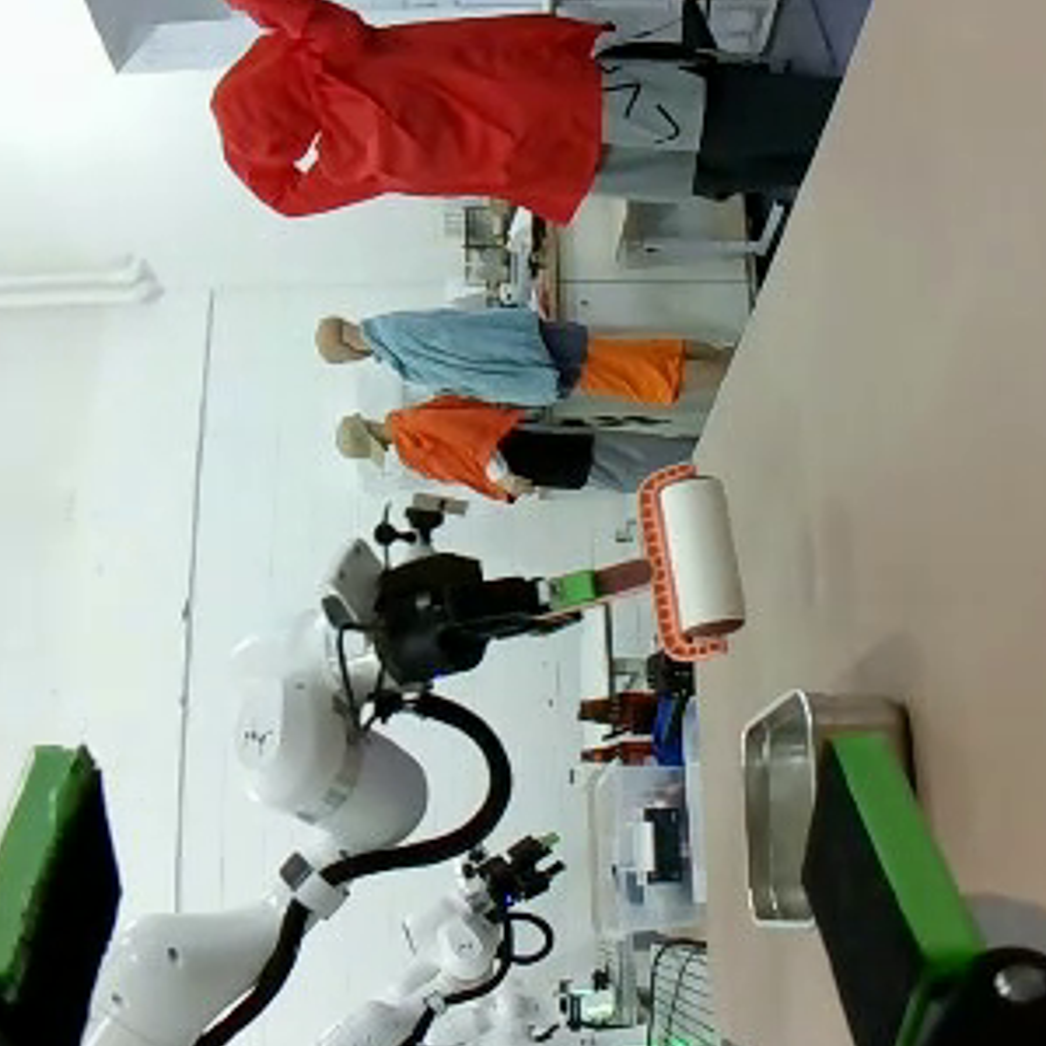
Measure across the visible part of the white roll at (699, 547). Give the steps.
Actual span: about 10.6 cm
Opposite edges: (688, 481), (715, 636)
Span in pixels = sqrt((715 - 688)^2 + (636 - 481)^2) = 157 px
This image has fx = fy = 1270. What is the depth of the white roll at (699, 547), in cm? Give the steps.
Distance = focal length * actual span / span in pixels = 1270 * 10.6 / 157 = 85.7 cm
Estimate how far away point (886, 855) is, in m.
0.114
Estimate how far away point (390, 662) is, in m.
0.952
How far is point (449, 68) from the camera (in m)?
2.830
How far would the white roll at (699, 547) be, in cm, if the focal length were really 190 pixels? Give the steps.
Distance = focal length * actual span / span in pixels = 190 * 10.6 / 157 = 12.8 cm
